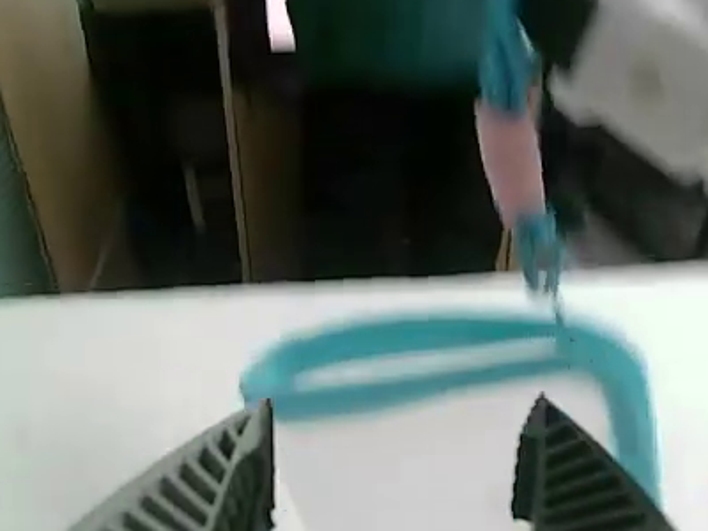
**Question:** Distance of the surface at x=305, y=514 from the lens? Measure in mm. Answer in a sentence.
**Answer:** The camera is 466 millimeters from the surface at x=305, y=514.

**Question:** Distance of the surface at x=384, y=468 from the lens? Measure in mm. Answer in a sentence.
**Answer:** The camera is 495 millimeters from the surface at x=384, y=468.

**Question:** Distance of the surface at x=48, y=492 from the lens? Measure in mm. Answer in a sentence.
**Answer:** The camera is 490 millimeters from the surface at x=48, y=492.

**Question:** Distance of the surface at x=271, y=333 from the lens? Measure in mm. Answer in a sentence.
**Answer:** The camera is 624 millimeters from the surface at x=271, y=333.

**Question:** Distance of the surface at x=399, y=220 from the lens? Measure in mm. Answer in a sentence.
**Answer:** The camera is 1296 millimeters from the surface at x=399, y=220.

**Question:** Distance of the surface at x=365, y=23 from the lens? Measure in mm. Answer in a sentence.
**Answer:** The camera is 1051 millimeters from the surface at x=365, y=23.

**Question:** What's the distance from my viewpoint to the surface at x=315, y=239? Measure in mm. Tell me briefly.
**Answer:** 1329 millimeters.

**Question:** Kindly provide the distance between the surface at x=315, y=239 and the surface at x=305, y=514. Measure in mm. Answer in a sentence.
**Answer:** That's roughly 883 millimeters.

